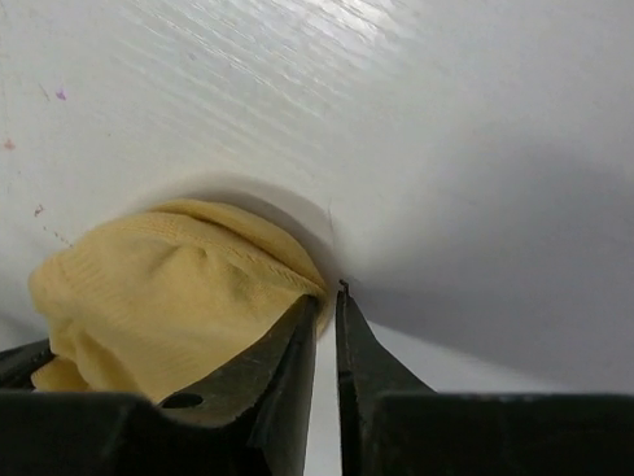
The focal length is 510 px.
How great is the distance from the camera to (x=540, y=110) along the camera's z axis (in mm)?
96

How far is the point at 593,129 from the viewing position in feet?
0.31

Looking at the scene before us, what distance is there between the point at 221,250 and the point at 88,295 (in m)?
0.07

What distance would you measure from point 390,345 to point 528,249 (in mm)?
56

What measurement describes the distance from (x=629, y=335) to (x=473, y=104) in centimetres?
6.7

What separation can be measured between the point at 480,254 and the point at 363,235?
0.03m

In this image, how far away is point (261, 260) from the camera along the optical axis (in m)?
0.14

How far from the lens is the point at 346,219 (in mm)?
133

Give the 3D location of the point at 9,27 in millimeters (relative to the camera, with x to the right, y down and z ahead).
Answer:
(-86, -59, 146)

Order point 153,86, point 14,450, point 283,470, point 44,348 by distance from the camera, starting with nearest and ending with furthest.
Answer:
point 14,450
point 283,470
point 153,86
point 44,348

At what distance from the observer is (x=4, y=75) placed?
15.9cm

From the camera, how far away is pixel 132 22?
0.414 feet

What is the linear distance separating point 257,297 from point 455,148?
0.07 metres

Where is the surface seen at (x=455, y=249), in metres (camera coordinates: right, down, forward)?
(0.034, 0.003, 0.123)

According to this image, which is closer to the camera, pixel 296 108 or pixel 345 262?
pixel 296 108

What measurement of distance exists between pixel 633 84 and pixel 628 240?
0.109ft

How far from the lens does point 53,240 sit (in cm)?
20.4

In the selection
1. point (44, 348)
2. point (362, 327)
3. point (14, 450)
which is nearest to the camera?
point (14, 450)

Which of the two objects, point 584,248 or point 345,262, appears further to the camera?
point 345,262

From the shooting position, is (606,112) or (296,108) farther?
(296,108)

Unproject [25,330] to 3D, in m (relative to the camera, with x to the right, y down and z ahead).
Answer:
(-0.152, 0.048, 0.271)

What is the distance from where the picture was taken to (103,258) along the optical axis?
0.579ft

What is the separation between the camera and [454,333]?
5.49 inches
